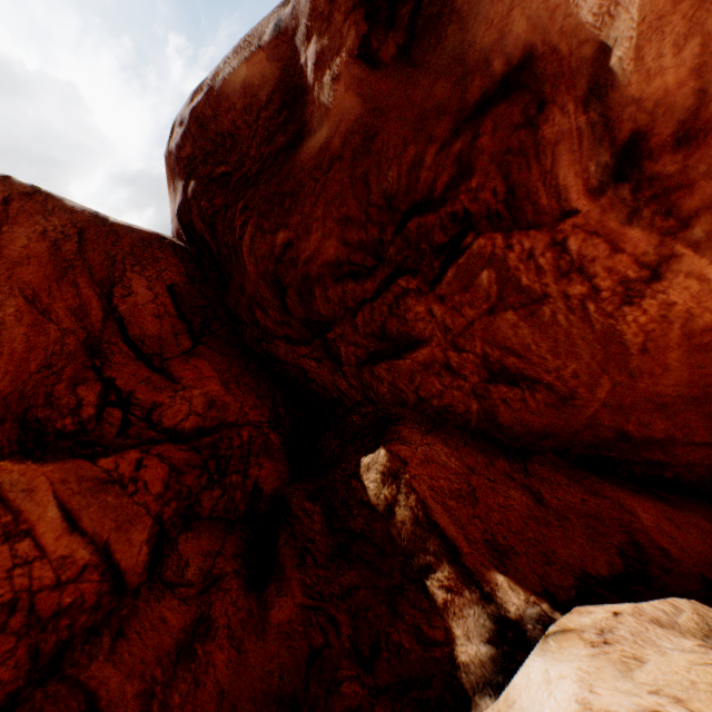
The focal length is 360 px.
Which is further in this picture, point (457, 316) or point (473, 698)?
point (457, 316)

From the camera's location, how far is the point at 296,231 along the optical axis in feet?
27.2

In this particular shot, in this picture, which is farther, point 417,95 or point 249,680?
point 417,95

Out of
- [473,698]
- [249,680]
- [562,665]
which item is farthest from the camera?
[249,680]

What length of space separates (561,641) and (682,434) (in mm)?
4640

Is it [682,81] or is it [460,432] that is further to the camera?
[460,432]

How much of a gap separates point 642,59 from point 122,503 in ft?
32.7

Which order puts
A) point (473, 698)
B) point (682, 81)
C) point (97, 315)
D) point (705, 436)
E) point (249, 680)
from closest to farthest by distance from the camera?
point (682, 81)
point (473, 698)
point (249, 680)
point (705, 436)
point (97, 315)

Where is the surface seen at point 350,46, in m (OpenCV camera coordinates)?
(-0.09, -5.84, 6.71)

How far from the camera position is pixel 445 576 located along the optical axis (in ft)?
17.6

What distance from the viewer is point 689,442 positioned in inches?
239

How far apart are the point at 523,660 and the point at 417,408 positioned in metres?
4.70

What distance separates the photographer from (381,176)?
662 cm

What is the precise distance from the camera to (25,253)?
8.14m

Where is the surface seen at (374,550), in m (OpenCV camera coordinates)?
(0.31, 3.31, 6.08)

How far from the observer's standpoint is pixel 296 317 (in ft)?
30.1

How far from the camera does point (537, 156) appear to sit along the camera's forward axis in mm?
5305

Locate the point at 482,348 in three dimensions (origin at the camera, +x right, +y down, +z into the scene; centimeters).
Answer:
(234, -13, 659)

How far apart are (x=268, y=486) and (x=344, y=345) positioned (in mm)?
3947

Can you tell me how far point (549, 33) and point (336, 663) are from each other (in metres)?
9.33

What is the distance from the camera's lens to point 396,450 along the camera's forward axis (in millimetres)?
6664

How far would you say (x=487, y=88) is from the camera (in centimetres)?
577

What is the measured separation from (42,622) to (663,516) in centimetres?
987
